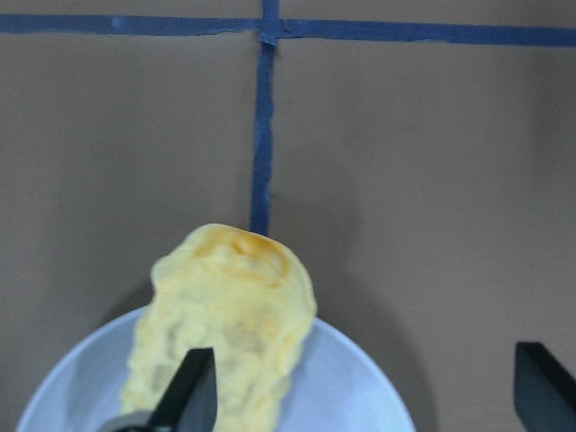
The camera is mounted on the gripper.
What's the vertical misalignment between the gripper heading and the plate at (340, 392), seen in the wrist cam? Use centimeters. No need to be exact. Down by 6 centimeters.
What's the along-axis gap between the gripper tips and the plate? Use centimeters. No need to be exact. 9 centimeters.
